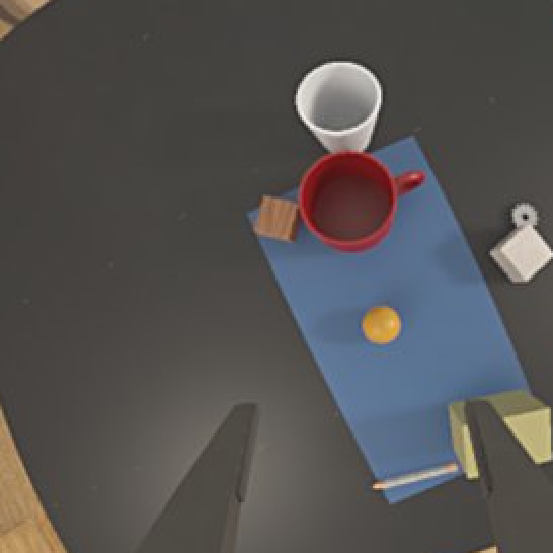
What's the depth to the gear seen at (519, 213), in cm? 40.8 cm
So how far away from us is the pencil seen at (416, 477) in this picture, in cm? 42.2 cm
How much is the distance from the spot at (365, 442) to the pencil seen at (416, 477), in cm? 7.4 cm
